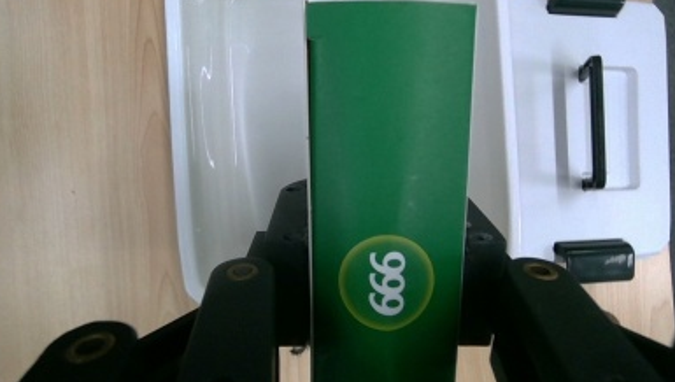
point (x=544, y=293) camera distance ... 6.7 centimeters
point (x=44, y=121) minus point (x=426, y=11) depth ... 22.7 centimeters
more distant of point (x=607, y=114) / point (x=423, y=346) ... point (x=607, y=114)
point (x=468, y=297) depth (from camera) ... 8.0 centimeters
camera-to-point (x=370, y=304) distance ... 7.2 centimeters
